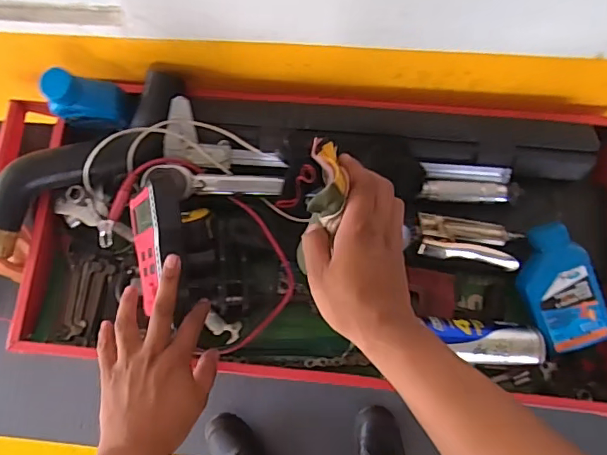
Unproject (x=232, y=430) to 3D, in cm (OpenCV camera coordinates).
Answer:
(-16.6, 46.9, 114.3)

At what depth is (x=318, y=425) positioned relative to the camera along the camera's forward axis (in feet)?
4.111

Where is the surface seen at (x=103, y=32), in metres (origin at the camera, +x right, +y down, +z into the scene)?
(-0.213, -0.208, 0.518)

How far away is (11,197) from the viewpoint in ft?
1.798

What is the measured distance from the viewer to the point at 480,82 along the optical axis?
58.5cm

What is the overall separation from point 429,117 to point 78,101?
0.402 m

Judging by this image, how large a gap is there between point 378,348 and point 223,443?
892 millimetres

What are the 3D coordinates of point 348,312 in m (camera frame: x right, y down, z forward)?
(0.036, 0.068, 0.402)

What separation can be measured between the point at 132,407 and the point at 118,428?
2.0 centimetres

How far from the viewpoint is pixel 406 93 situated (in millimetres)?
621

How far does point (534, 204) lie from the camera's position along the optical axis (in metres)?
0.624

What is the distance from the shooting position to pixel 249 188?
1.996ft

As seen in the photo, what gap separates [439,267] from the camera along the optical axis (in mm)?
569

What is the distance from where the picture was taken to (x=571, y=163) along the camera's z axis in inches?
23.62

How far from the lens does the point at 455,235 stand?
23.34 inches

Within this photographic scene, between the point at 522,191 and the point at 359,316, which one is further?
the point at 522,191

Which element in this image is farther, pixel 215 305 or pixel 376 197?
pixel 215 305

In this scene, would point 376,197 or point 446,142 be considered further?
point 446,142

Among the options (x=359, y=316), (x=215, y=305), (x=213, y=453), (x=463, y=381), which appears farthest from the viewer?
(x=213, y=453)

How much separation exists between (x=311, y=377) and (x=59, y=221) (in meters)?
0.366

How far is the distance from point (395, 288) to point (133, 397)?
0.247 meters

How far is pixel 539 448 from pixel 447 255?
0.905 feet

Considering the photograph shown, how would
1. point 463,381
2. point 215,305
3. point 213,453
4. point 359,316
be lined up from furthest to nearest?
point 213,453
point 215,305
point 359,316
point 463,381
